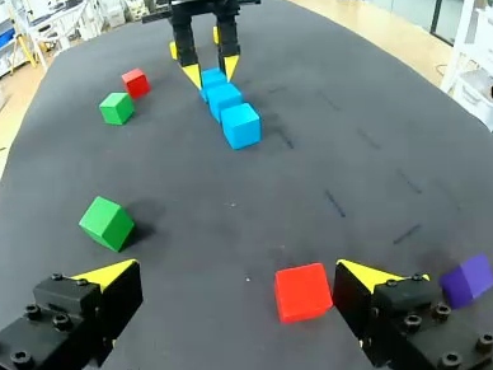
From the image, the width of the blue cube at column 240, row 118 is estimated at 3.5 cm.
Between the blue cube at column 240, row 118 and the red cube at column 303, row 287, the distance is 16.6 cm.
